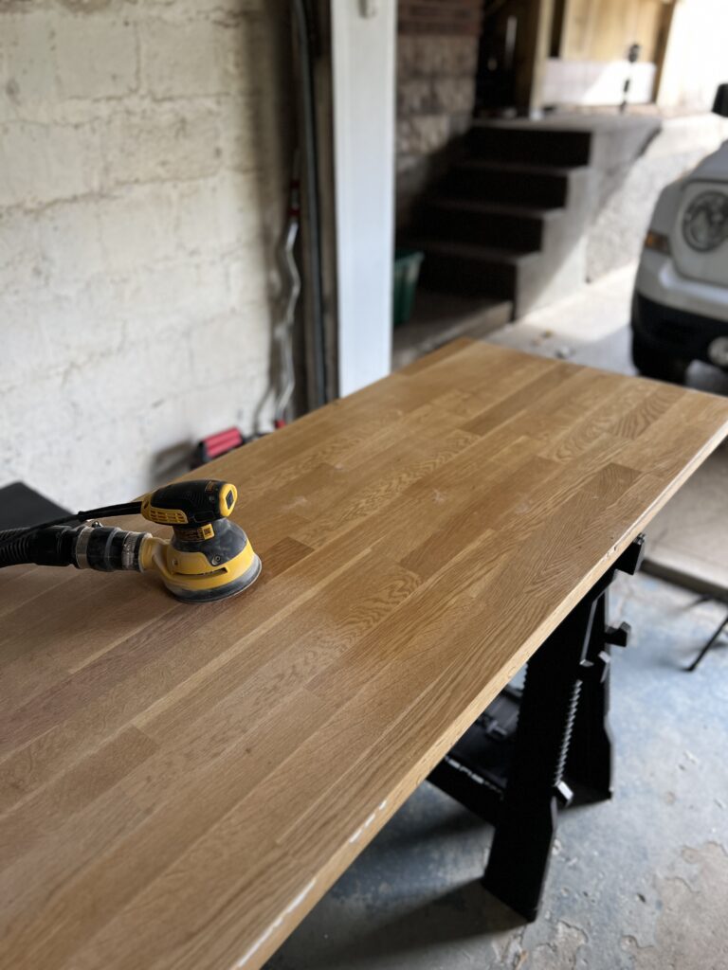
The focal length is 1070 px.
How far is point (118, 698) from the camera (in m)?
2.438
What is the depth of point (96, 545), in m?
2.584
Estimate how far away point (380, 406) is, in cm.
302.8
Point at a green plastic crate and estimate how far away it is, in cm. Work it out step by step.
Position in the image: (405, 283)
Edge pixels: (399, 326), (409, 249)
Size in pixels = sqrt((409 - 399)^2 + (326 - 249)^2) = 78 px
Actual size ≈ 35.4 cm
Depth = focal length * actual size / size in pixels = 1070 * 35.4 / 78 = 485.6 cm
